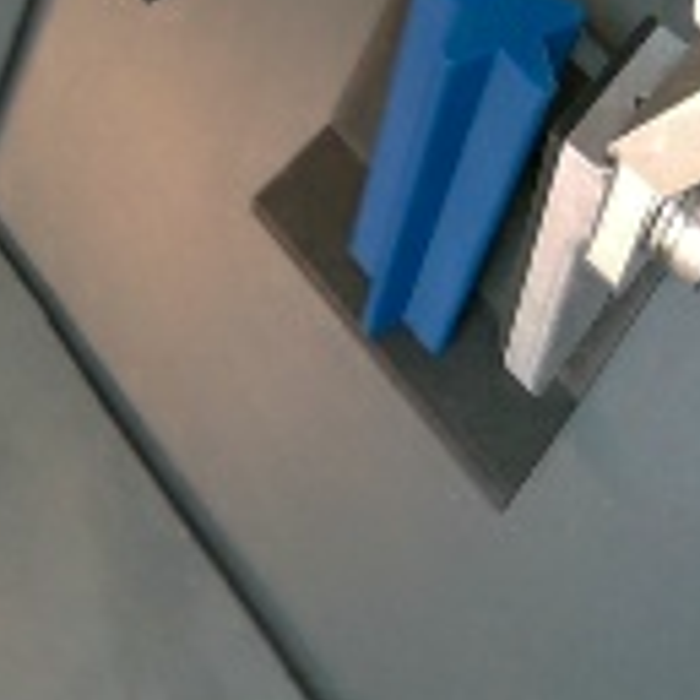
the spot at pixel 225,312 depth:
36.2 centimetres
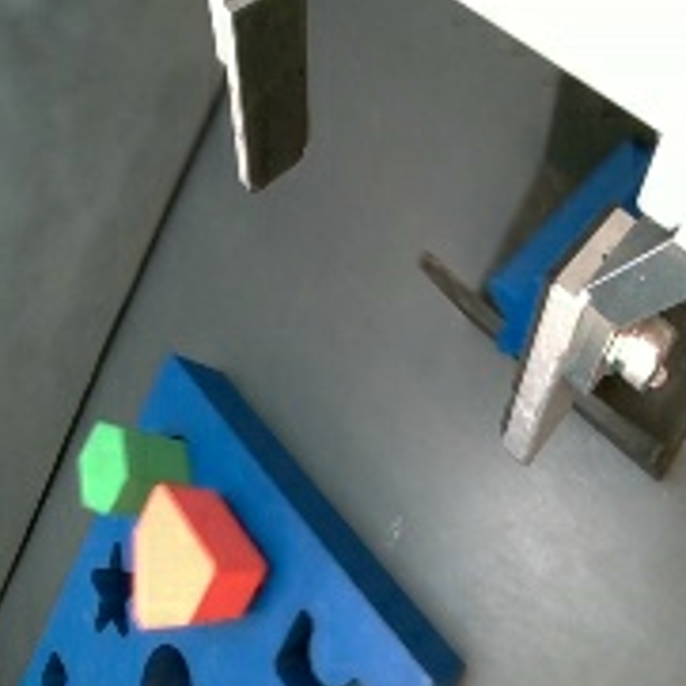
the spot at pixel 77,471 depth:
49.2 centimetres
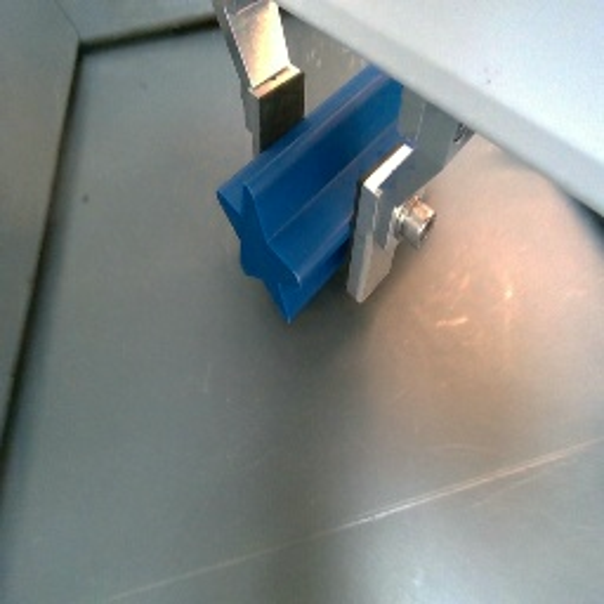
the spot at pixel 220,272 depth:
16.4 centimetres
